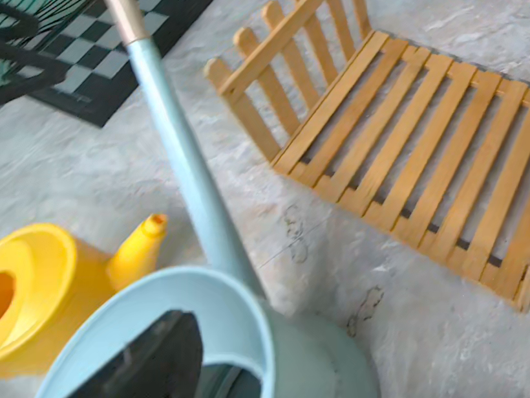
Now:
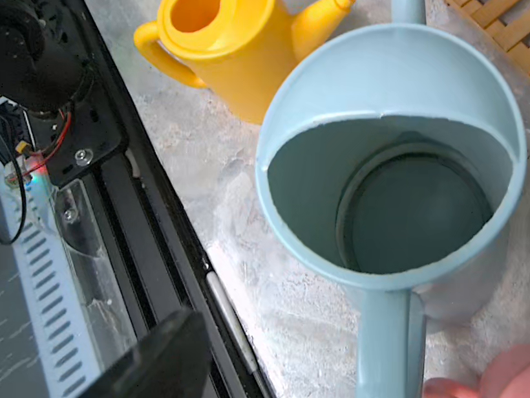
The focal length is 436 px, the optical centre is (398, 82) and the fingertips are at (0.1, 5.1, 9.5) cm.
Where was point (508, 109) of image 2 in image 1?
[260, 336]
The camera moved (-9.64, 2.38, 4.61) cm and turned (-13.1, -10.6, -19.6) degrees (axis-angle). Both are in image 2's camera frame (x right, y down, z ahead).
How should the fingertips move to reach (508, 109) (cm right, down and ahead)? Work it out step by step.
Match in image 1: (260, 336)
Lens distortion: small
Without the rotation = (260, 336) rotated by (13.1, 10.6, 19.6) degrees = (301, 170)
Disparity in x = 301 - 508 = -207 px
Pixels from centre = 301 - 398 = -97 px
Depth = (focal length * move right - pixels from centre * move ahead) / disparity = (436 * (-9.64) - (-97) * 4.61) / (-207) = (-4203.04 - (-447.17)) / (-207) = -3755.87 / (-207) = 18.1 cm
Right of the camera = (x - centre x) * depth / focal length = (508 - 398) * 18.1 / 436 = 4.6 cm
Down from the camera = (y - centre y) * depth / focal length = (109 - 82) * 18.1 / 436 = 1.1 cm
From the fingertips = (right, down, depth) - fingertips = (4.6, 1.1, 18.1) - (0.1, 5.1, 9.5) = (4.5, -4.0, 8.6) cm
Would closing now pinch that exact spot? no
